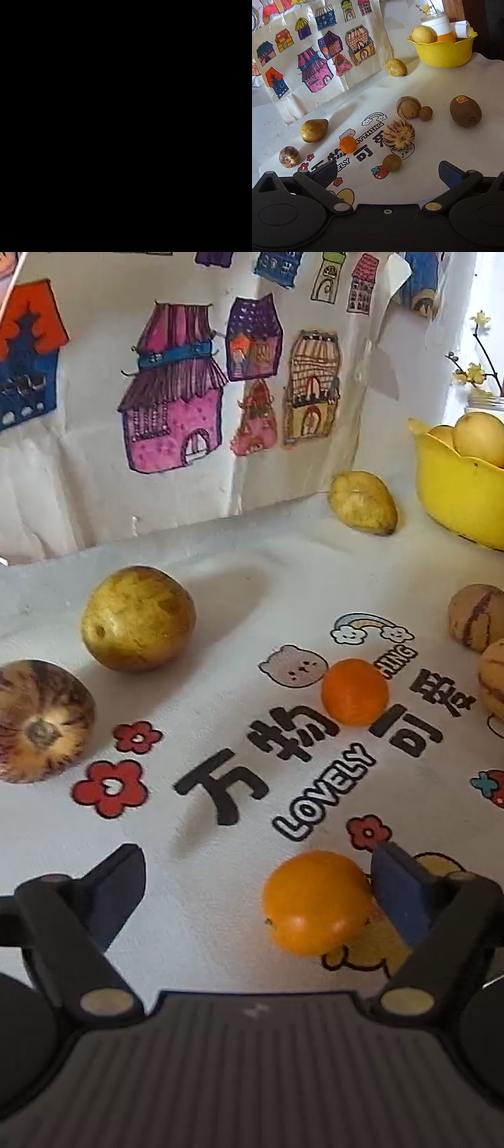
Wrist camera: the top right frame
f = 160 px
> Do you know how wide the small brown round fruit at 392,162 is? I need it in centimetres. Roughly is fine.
3 cm
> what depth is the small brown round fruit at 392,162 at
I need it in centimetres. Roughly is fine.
23 cm
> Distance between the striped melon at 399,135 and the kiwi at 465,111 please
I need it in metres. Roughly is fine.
0.12 m
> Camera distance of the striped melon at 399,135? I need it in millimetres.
242 mm
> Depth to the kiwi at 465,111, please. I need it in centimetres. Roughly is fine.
24 cm
